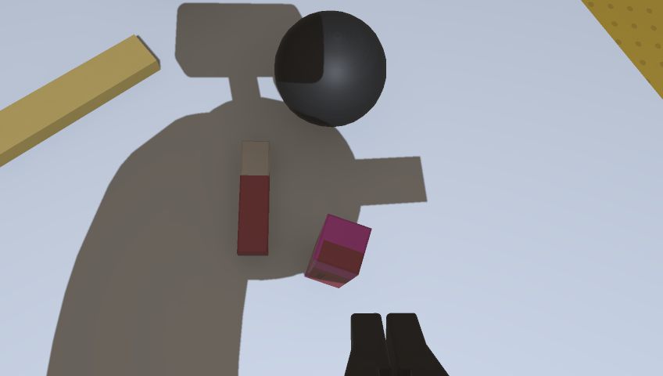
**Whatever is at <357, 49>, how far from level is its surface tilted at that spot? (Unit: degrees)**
23

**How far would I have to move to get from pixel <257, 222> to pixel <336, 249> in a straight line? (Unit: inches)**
2.5

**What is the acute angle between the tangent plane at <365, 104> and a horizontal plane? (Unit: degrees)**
78

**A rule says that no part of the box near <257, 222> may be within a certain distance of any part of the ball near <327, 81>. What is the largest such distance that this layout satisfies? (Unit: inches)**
0.8

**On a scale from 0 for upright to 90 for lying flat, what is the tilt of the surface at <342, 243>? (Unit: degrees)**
90

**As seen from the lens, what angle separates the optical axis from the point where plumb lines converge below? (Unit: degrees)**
19

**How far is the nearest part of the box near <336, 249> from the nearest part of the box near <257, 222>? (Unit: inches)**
0.8

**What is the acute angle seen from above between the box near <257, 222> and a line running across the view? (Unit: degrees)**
88

